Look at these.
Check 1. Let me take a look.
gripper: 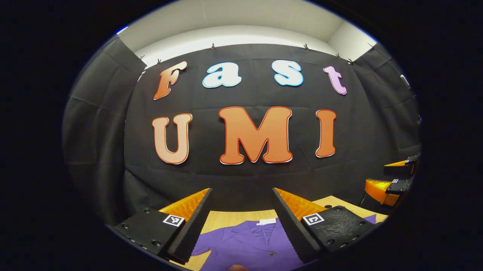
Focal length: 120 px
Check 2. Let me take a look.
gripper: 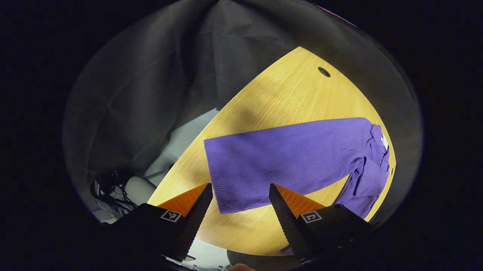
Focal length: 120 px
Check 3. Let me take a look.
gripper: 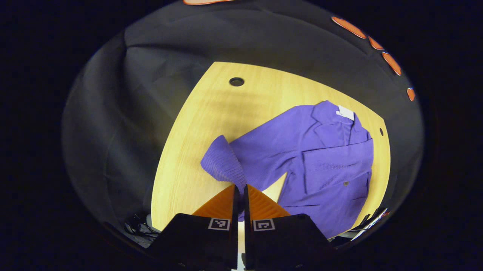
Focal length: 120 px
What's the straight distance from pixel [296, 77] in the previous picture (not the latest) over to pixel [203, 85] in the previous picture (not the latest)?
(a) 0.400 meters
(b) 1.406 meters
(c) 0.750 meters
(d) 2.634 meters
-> c
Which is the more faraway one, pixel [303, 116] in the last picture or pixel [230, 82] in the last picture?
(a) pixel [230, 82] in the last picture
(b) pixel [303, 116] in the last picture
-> a
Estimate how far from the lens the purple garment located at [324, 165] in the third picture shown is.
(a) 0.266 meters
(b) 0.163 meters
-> a
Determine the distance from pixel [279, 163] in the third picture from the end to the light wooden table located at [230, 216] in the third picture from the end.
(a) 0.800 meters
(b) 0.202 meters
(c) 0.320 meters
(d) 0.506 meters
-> d
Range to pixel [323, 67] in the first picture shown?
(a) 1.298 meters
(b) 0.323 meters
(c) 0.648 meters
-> c
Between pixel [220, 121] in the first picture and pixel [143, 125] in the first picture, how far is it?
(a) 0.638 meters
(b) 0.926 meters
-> a
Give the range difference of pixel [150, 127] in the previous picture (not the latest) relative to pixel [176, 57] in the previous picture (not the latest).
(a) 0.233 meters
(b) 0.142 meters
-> a
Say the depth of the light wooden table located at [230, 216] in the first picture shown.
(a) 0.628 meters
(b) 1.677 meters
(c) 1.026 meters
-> a
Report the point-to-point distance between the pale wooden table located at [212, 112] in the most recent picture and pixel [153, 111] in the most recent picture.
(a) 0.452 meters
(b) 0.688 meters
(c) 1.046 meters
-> b
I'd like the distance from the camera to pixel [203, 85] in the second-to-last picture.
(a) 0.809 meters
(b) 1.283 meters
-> a
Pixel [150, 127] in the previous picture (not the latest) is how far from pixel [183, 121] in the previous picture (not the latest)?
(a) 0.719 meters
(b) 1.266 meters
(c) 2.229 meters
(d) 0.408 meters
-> d
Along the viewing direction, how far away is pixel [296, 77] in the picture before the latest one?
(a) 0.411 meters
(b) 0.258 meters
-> b
